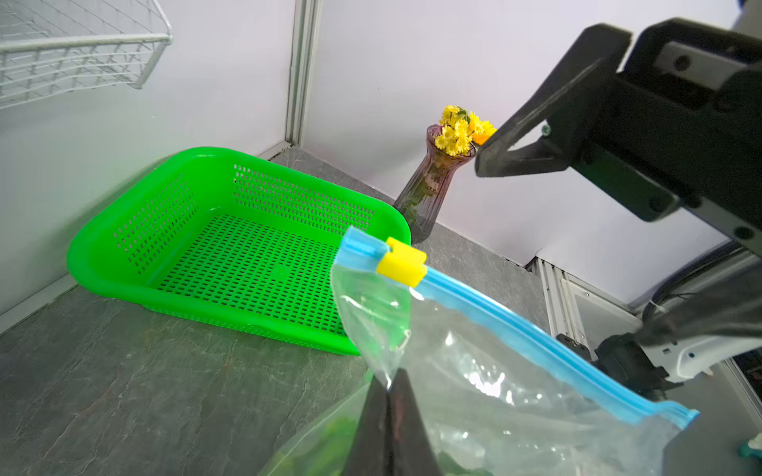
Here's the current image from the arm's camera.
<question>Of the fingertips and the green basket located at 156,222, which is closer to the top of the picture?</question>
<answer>The green basket located at 156,222 is nearer the top of the picture than the fingertips.</answer>
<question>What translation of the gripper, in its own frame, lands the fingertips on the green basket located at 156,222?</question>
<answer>It's 0.303 m to the left, 0.059 m down and 0.262 m forward.</answer>
